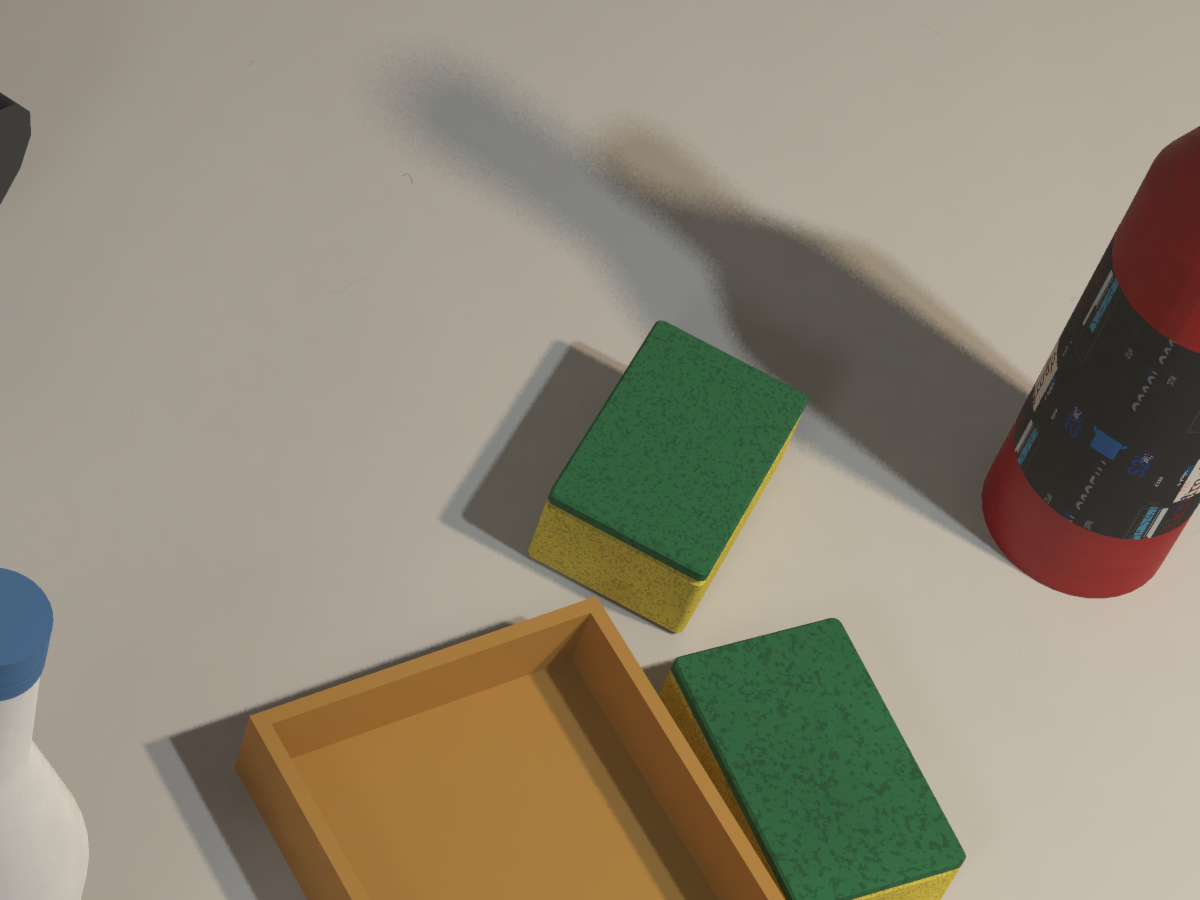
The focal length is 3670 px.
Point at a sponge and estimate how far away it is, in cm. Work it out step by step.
Location: (667, 476)
Edge pixels: (599, 591), (733, 357)
Size in the image = sqrt((733 - 599)^2 + (591 - 357)^2) = 270 px
Real size: about 10.6 cm
Distance from the camera = focal length * real size / size in the image = 3670 * 10.6 / 270 = 144.1 cm
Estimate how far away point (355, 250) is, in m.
1.426
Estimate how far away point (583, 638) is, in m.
1.318
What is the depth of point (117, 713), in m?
1.276
